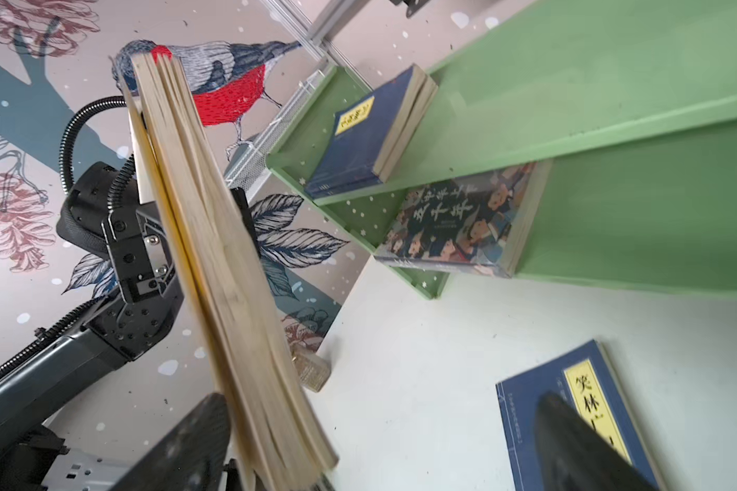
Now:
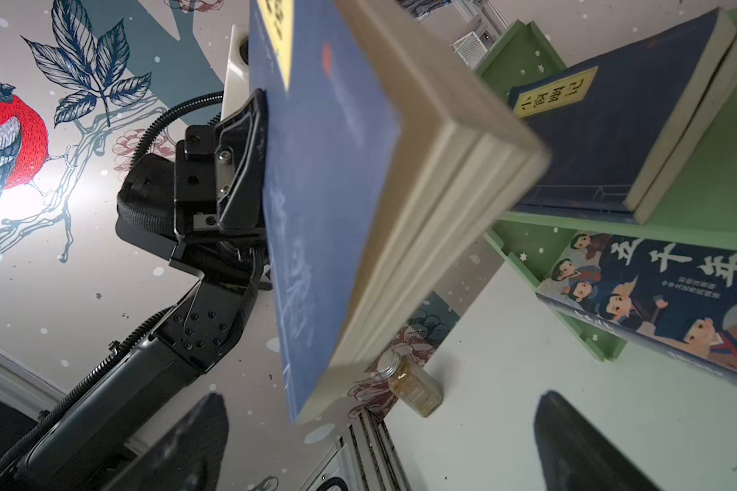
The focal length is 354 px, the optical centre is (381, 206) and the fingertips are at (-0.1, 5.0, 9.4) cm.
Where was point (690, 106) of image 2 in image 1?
[403, 117]
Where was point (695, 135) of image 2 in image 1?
[409, 131]
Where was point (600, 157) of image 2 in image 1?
[369, 149]
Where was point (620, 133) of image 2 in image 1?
[376, 134]
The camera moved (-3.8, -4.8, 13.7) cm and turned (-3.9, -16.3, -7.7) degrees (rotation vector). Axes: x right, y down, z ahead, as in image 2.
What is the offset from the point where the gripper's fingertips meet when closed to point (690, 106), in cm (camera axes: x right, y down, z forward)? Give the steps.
Match in image 1: (403, 117)
Lens distortion: small
Without the rotation = (403, 117) rotated by (3.9, 16.3, 7.7) degrees = (525, 95)
Disparity in x = 525 - 690 = -165 px
Pixels from centre = 525 - 381 = 144 px
Depth = (focal length · move right - pixels from centre · move ahead) / disparity = (354 · (-3.8) - 144 · 13.7) / (-165) = (-1345.2 - 1972.8) / (-165) = -3318 / (-165) = 20.1 cm
Right of the camera ≈ 17.6 cm
Down from the camera ≈ -5.4 cm
From the fingertips = (right, down, depth) - fingertips = (17.6, -5.4, 20.1) - (-0.1, 5.0, 9.4) = (17.7, -10.4, 10.7) cm
Is that point where the fingertips would close? no
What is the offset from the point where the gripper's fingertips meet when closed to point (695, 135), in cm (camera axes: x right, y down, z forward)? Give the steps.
Match in image 1: (409, 131)
Lens distortion: small
Without the rotation = (409, 131) rotated by (3.9, 16.3, 7.7) degrees = (530, 111)
Disparity in x = 530 - 695 = -165 px
Pixels from centre = 530 - 381 = 149 px
Depth = (focal length · move right - pixels from centre · move ahead) / disparity = (354 · (-3.8) - 149 · 13.7) / (-165) = (-1345.2 - 2041.3) / (-165) = -3386.5 / (-165) = 20.5 cm
Right of the camera ≈ 18.3 cm
Down from the camera ≈ -3.9 cm
From the fingertips = (right, down, depth) - fingertips = (18.3, -3.9, 20.5) - (-0.1, 5.0, 9.4) = (18.4, -8.9, 11.1) cm
Is that point where the fingertips would close? no
